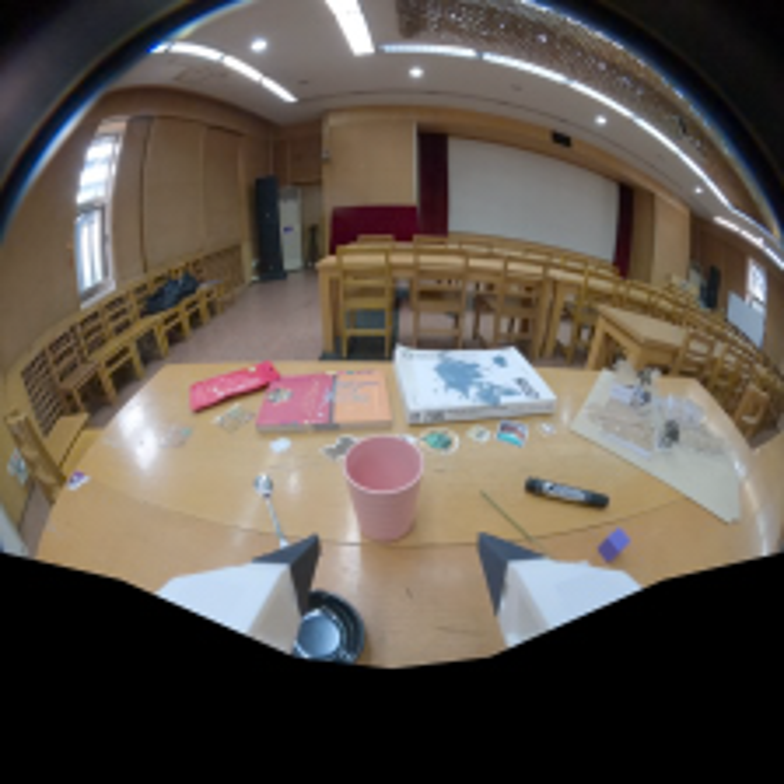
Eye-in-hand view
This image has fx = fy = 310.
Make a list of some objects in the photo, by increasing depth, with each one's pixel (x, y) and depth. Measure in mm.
- black round dish: [330, 628]; 226 mm
- purple cube: [617, 544]; 256 mm
- pink cup: [383, 474]; 345 mm
- black marker: [547, 488]; 356 mm
- metal spoon: [264, 484]; 375 mm
- sticker: [278, 446]; 453 mm
- sticker: [176, 435]; 459 mm
- sticker: [344, 442]; 465 mm
- sticker: [442, 439]; 470 mm
- sticker: [512, 432]; 481 mm
- white book: [435, 386]; 537 mm
- red and orange book: [337, 397]; 539 mm
- red packet: [204, 393]; 555 mm
- wooden chair: [530, 274]; 1965 mm
- wooden chair: [439, 278]; 1998 mm
- wooden chair: [365, 278]; 2072 mm

